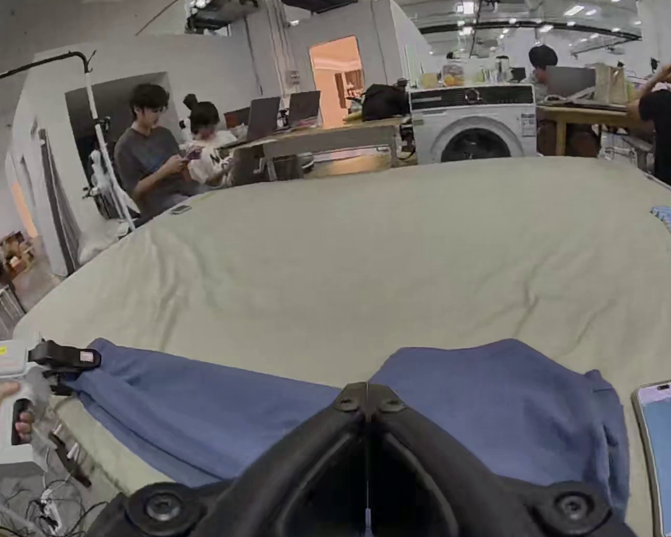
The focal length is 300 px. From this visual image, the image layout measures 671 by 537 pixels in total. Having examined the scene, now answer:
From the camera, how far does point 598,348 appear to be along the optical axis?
213 mm

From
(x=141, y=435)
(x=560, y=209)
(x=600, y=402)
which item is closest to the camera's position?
(x=600, y=402)

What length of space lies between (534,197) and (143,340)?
80.5cm

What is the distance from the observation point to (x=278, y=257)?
554 mm

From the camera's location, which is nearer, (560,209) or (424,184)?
(560,209)

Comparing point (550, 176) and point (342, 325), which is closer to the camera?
point (342, 325)

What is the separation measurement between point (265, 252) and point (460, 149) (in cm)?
108.4

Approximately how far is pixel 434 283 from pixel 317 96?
157.2 centimetres

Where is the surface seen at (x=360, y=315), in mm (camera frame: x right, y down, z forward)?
(30, 59, 361)

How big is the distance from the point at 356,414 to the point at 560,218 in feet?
1.84

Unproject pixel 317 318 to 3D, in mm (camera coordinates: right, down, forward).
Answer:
(-23, 64, 375)

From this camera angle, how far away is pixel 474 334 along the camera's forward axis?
0.945 ft

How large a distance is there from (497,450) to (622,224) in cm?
50.8

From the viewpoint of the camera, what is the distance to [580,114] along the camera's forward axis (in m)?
0.84

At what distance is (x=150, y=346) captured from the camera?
390mm

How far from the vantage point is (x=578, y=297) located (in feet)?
0.91

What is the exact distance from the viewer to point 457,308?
328mm

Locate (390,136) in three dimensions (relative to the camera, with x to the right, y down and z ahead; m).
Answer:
(0.227, -0.567, 1.171)

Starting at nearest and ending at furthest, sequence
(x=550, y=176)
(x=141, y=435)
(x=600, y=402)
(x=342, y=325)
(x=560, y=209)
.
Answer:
(x=600, y=402) < (x=141, y=435) < (x=342, y=325) < (x=560, y=209) < (x=550, y=176)

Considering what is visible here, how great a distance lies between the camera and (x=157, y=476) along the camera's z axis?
0.21 metres

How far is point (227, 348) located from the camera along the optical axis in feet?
1.18

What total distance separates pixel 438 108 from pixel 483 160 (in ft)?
1.39

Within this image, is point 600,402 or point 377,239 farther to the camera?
point 377,239
